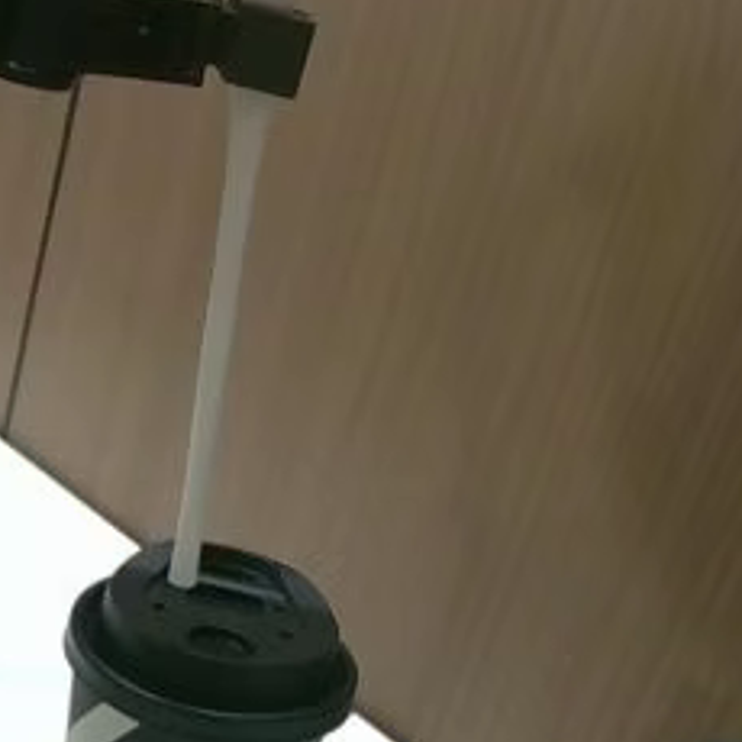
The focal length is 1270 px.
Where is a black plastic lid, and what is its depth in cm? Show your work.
Position in the image: (240, 659)
Opposite edges: (73, 616), (352, 667)
Size in pixels = √((352 − 73)² + (667 − 616)²) = 284 px
Physical size ≈ 8.5 cm
Depth = focal length × physical size / size in pixels = 1270 × 8.5 / 284 = 38.0 cm
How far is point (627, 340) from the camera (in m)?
0.46
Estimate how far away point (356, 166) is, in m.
0.54
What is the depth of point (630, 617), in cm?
47.5
